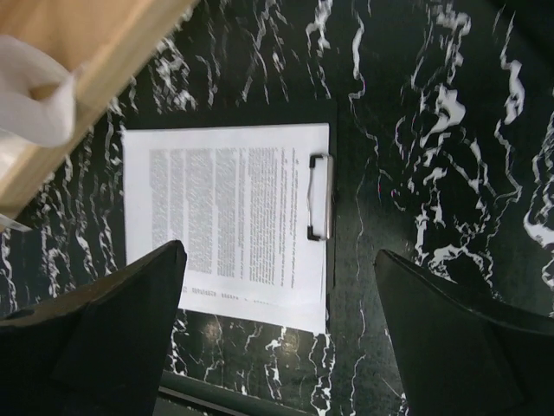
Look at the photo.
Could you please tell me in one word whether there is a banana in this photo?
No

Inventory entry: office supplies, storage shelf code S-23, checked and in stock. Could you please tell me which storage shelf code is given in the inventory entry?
Shelf code S-23

How far back from the lens is the flat matte black folder at (251,113) in meters? Return JSON.
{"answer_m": 0.403}

Can you tell how far pixel (289,28) is from the camera in meters? Return JSON.
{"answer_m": 0.377}

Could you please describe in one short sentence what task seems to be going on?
The gripper seems to be reaching toward a clipboard holding printed paper.

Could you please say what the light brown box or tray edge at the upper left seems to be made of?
It seems to be wood.

distance from pixel (366,77) to the flat matte black folder at (251,113) in meters? Return JSON.
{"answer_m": 0.137}

